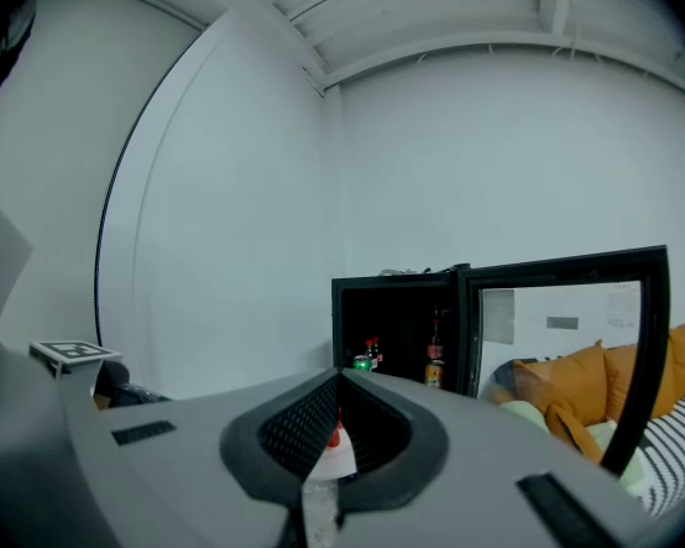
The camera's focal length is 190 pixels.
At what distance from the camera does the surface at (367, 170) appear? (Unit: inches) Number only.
41.7
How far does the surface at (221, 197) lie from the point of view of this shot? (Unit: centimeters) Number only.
62.4
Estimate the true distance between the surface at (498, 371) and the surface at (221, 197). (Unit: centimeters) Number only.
142.3
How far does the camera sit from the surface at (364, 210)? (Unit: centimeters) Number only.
105.3
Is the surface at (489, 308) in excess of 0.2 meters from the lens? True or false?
True
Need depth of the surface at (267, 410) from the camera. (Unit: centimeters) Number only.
5.9
